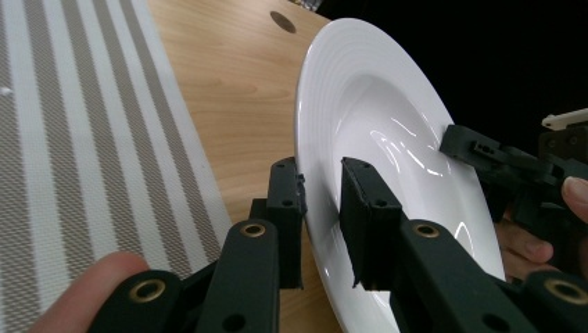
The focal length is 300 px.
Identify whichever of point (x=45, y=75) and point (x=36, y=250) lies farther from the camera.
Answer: Of point (x=45, y=75) and point (x=36, y=250), the one sitting further away is point (x=45, y=75).
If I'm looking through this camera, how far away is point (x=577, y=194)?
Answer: The depth of point (x=577, y=194) is 19.5 centimeters.
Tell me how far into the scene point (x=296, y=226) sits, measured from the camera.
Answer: Point (x=296, y=226) appears at a camera distance of 7.7 centimeters.
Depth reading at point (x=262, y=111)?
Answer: The distance from the camera to point (x=262, y=111) is 30.3 centimeters.
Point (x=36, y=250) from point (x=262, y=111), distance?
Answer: A straight line from point (x=36, y=250) to point (x=262, y=111) would be 21.0 centimeters long.
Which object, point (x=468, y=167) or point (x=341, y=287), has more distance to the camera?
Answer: Of point (x=468, y=167) and point (x=341, y=287), the more remote from the camera is point (x=468, y=167).
